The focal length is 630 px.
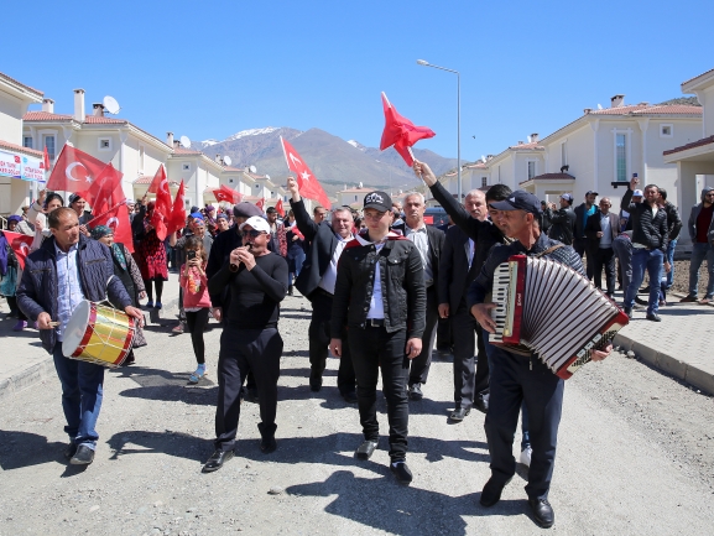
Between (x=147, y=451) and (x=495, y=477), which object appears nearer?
(x=495, y=477)

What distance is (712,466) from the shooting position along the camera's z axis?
467 centimetres

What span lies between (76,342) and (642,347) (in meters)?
7.01

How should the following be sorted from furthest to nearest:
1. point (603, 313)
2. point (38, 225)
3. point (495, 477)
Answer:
point (38, 225)
point (495, 477)
point (603, 313)

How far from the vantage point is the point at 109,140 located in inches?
1552

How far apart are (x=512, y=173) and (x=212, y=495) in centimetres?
5179

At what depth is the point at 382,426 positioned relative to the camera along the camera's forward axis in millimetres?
5667

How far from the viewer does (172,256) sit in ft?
76.1

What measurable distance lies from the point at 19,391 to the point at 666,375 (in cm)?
748

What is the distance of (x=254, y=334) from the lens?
195 inches

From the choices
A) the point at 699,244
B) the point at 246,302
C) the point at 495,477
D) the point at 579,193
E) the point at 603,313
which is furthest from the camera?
the point at 579,193

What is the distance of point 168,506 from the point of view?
159 inches

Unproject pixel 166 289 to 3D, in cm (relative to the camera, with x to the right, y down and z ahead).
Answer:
(-487, 54, 1593)

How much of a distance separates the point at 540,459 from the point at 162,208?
8443mm

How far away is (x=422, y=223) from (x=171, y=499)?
12.4 feet

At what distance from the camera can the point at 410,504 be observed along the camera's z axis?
4.07 metres

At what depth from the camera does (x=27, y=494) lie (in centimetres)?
429

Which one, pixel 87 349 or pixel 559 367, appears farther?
pixel 87 349

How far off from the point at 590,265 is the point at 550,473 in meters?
9.74

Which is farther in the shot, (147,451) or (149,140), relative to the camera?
(149,140)

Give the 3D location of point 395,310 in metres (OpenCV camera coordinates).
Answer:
(0.28, 0.31, 4.62)

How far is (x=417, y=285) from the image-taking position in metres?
4.77

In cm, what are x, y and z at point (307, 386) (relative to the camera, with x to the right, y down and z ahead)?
(-56, 135, 711)
